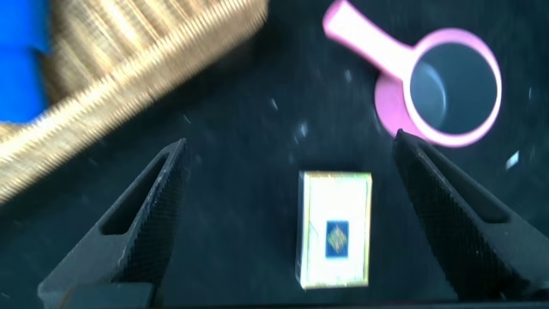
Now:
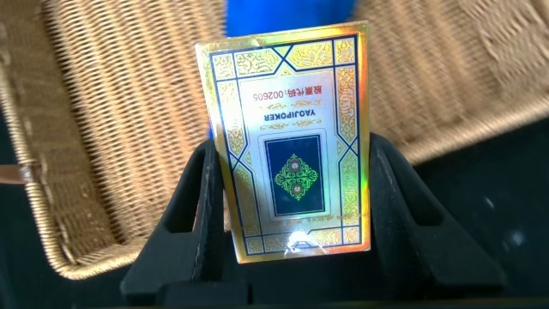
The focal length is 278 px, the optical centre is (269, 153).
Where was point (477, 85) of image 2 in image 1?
out of view
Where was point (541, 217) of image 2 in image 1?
[314, 105]
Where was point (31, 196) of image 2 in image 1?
out of view
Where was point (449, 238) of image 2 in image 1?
on the gripper
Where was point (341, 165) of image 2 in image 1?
out of view
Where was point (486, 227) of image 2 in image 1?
[275, 127]
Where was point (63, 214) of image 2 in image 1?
out of view
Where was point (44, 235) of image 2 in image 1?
out of view
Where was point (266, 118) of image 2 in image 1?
out of view
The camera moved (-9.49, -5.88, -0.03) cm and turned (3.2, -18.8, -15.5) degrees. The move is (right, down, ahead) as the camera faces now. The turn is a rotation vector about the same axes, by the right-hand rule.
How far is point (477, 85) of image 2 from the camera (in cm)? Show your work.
Match in image 1: out of view, so can't triangulate
Depth ≈ 23.2 cm
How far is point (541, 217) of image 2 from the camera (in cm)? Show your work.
Match in image 1: (314, 105)
Lens distortion: small
Corrected for the turn = (314, 105) rotated by (-3.2, 18.8, 15.5) degrees = (426, 145)
Disparity in x = 426 − 541 = -115 px
Pixels from centre = 426 − 269 = 157 px
Depth = (focal length × move right − pixels from centre × move ahead) / disparity = (278 × (-9.49) − 157 × (-0.03)) / (-115) = (-2638.22 − (-4.71)) / (-115) = -2633.51 / (-115) = 22.9 cm
